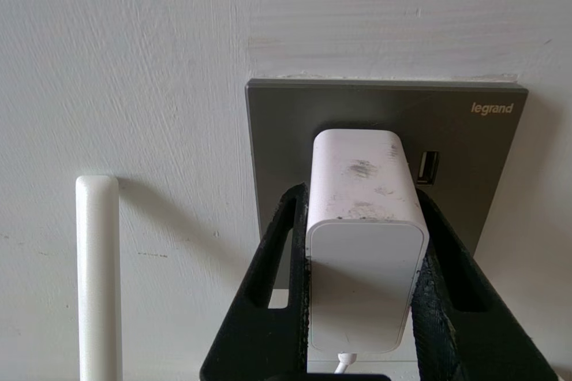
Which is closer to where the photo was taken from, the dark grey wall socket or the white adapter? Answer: It looks like the white adapter is nearer.
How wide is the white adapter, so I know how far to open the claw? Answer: I'd put it at 3.1 cm.
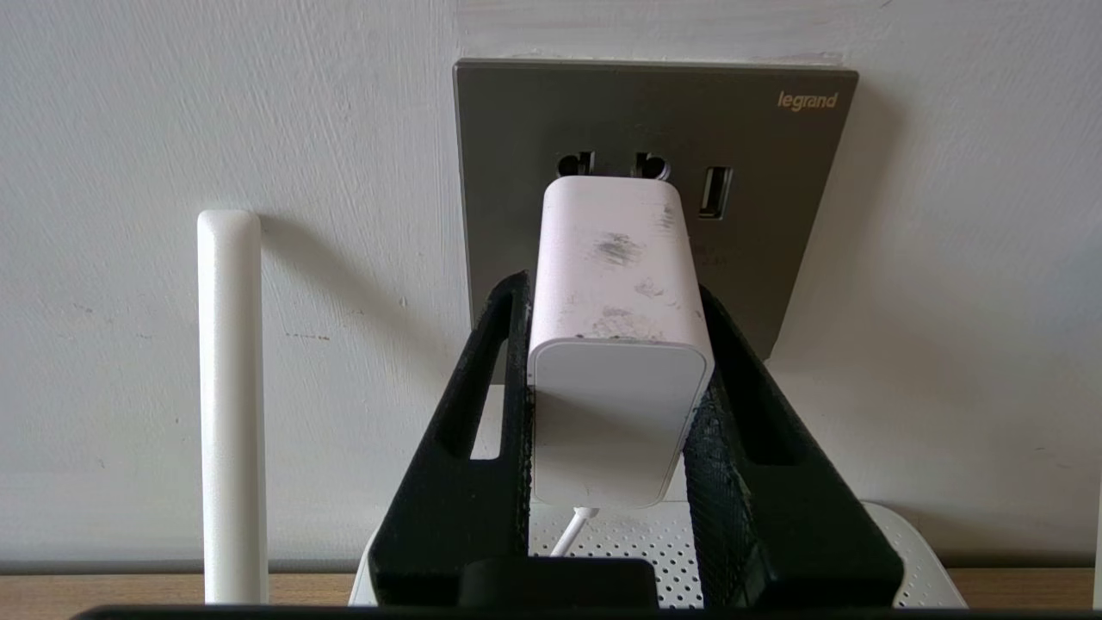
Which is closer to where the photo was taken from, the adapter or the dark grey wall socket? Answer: It looks like the adapter is nearer.
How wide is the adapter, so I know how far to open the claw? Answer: I'd put it at 3.0 cm.
